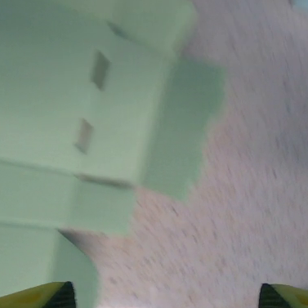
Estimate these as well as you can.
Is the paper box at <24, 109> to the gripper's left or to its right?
left
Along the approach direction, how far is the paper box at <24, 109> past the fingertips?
0.135 m
